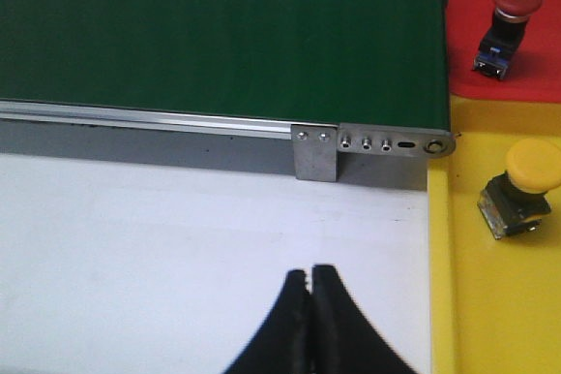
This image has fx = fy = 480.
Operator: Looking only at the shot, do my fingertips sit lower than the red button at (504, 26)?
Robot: yes
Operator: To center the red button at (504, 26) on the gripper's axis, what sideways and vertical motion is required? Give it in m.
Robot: 0.158 m right, 0.046 m up
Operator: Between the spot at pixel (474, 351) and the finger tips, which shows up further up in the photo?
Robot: the finger tips
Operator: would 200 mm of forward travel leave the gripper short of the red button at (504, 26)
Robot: yes
